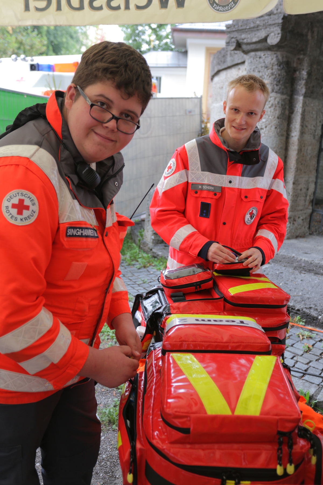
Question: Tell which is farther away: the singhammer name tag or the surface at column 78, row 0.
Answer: The surface at column 78, row 0.

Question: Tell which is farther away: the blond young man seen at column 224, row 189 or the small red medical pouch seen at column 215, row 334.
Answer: The blond young man.

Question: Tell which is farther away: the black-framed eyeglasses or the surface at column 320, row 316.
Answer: The surface at column 320, row 316.

